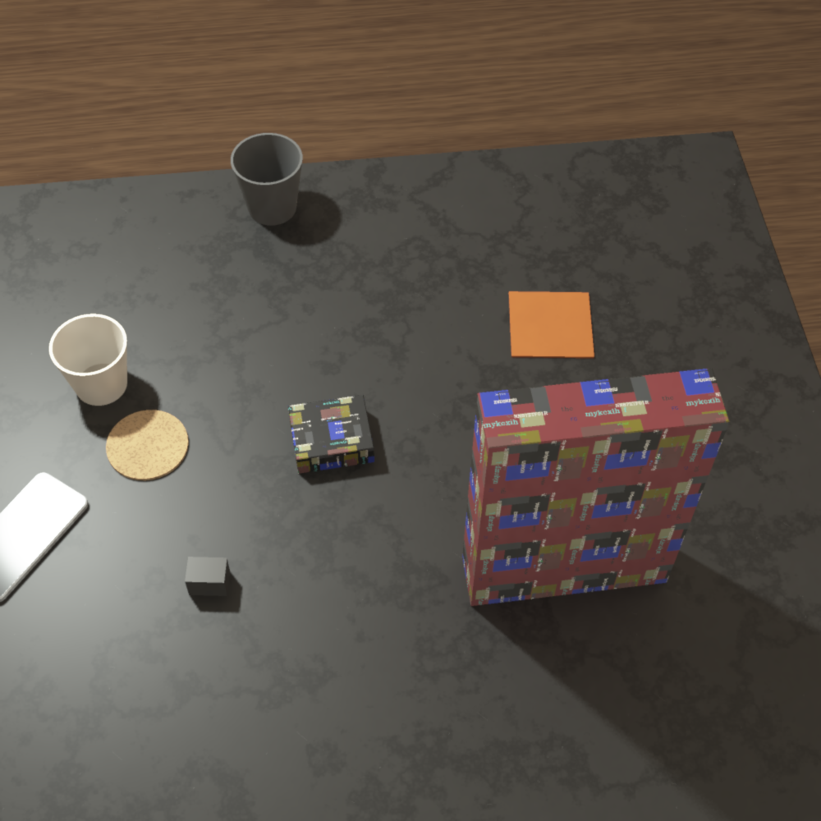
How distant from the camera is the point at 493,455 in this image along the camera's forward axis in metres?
1.07

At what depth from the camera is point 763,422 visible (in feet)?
4.71

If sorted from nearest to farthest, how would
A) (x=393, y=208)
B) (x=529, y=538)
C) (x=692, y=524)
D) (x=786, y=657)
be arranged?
(x=529, y=538) → (x=786, y=657) → (x=692, y=524) → (x=393, y=208)

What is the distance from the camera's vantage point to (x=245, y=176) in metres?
1.58

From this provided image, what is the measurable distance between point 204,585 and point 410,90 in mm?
1609

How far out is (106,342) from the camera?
1442 millimetres

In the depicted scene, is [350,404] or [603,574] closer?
[603,574]

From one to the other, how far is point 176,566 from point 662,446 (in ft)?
1.75

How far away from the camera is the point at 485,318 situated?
1.51 metres

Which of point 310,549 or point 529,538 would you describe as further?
point 310,549

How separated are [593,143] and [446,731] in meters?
0.82

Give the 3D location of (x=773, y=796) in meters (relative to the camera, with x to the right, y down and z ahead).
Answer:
(0.340, 0.362, 1.202)

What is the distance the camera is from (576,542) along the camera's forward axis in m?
1.22

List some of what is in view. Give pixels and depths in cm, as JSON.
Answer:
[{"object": "block", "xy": [207, 576], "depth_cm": 128.9}, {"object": "cup", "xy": [90, 354], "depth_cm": 145.3}]

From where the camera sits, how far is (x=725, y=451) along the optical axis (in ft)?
4.64

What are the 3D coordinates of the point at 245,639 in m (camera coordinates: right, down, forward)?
(-0.166, 0.229, 1.285)

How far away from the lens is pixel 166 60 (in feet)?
8.84

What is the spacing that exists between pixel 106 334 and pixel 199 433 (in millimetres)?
153
